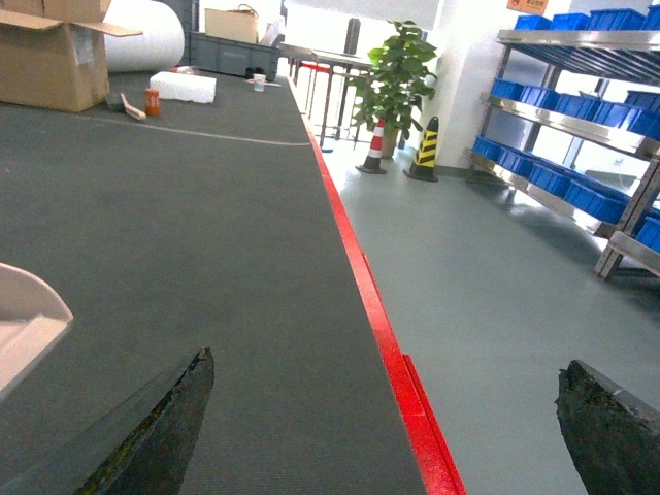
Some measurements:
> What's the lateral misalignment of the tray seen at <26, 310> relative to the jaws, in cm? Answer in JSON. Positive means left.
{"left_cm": 19.9}
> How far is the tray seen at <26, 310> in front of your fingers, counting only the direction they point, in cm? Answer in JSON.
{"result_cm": 11.8}
